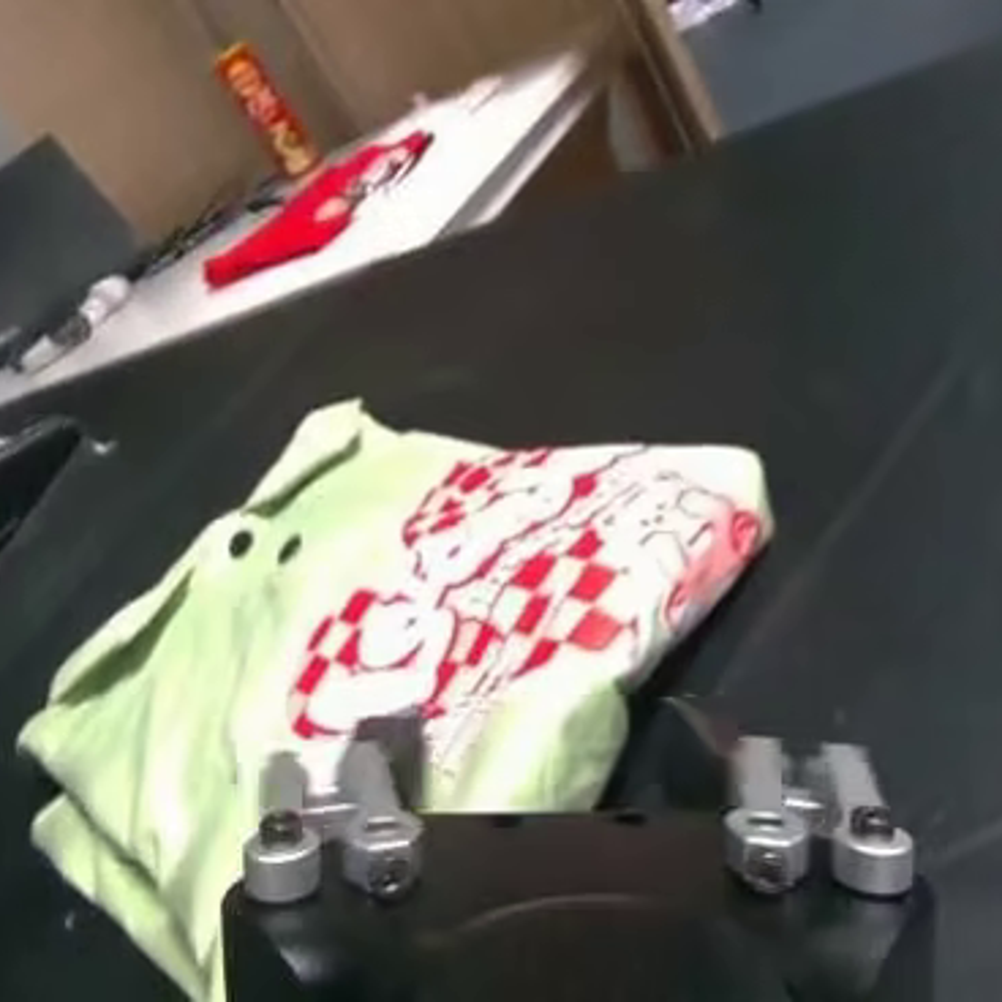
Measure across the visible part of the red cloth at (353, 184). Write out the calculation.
Physical size ≈ 28.9 cm
Opposite edges: (225, 284), (424, 131)
Size in the image = √((424 - 225)² + (284 - 131)²) = 251 px
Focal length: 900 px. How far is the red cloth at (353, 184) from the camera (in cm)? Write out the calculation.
Depth = focal length × physical size / size in the image = 900 × 28.9 / 251 = 103.6 cm
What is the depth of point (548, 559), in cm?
26.7
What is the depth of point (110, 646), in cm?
38.3
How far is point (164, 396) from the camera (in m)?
0.823
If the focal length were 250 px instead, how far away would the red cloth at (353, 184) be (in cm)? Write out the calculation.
Depth = focal length × physical size / size in the image = 250 × 28.9 / 251 = 28.8 cm
